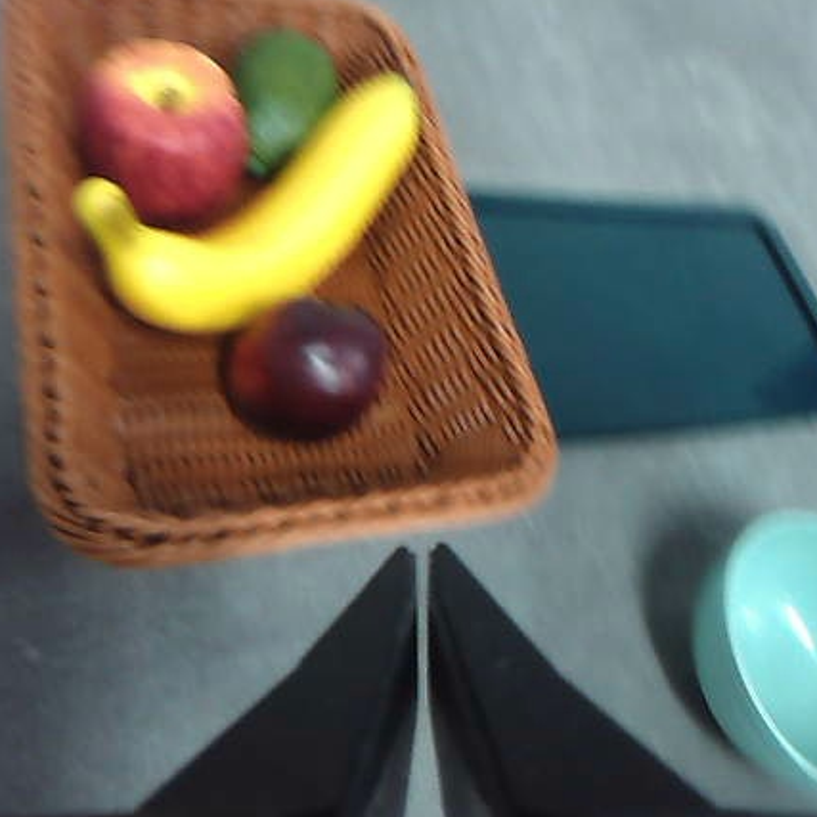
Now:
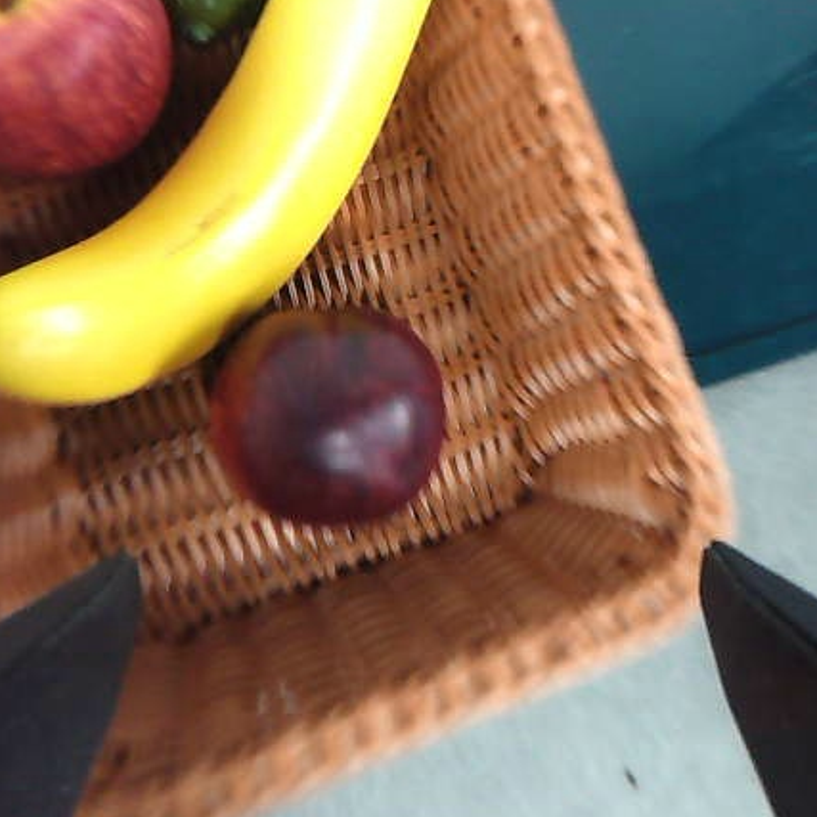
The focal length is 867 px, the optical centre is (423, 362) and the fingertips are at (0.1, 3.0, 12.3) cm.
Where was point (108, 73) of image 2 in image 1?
[214, 155]
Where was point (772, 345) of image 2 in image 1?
[585, 440]
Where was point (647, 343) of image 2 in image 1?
[509, 351]
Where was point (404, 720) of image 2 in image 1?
[343, 517]
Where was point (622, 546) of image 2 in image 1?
[486, 468]
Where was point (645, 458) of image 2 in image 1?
[503, 421]
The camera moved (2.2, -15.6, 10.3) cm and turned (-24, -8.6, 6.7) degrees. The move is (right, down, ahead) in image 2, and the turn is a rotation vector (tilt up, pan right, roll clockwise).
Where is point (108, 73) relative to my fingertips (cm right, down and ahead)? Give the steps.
Match in image 1: (214, 155)
Lens distortion: small
With the camera's turn undone = (214, 155) rotated by (24, 8.6, -6.7) degrees = (270, -261)
Shift in y = -261 - 73 = -334 px
Pixels from centre = -261 - 362 = -623 px
Depth = (focal length * move down - pixels from centre * move ahead) / shift = (867 * (-15.6) - (-623) * 10.3) / (-334) = (-13525.2 - (-6416.9)) / (-334) = -7108.3 / (-334) = 21.3 cm
Right of the camera = (x - centre x) * depth / focal length = (108 - 423) * 21.3 / 867 = -7.7 cm
Down from the camera = (y - centre y) * depth / focal length = (73 - 362) * 21.3 / 867 = -7.1 cm
Offset = (right, down, depth) - fingertips = (-7.7, -7.1, 21.3) - (0.1, 3.0, 12.3) = (-7.8, -10.1, 9.0) cm
Would closing now pinch that exact spot? no
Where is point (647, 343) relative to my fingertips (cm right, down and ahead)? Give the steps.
Match in image 1: (509, 351)
Lens distortion: small
With the camera's turn undone = (509, 351) rotated by (24, 8.6, -6.7) degrees = (636, -64)
Shift in y = -64 - 343 = -407 px
Pixels from centre = -64 - 362 = -426 px
Depth = (focal length * move down - pixels from centre * move ahead) / shift = (867 * (-15.6) - (-426) * 10.3) / (-407) = (-13525.2 - (-4387.8)) / (-407) = -9137.4 / (-407) = 22.5 cm
Right of the camera = (x - centre x) * depth / focal length = (647 - 423) * 22.5 / 867 = 5.8 cm
Down from the camera = (y - centre y) * depth / focal length = (343 - 362) * 22.5 / 867 = -0.5 cm
Offset = (right, down, depth) - fingertips = (5.8, -0.5, 22.5) - (0.1, 3.0, 12.3) = (5.7, -3.5, 10.2) cm
Would closing now pinch that exact spot? no
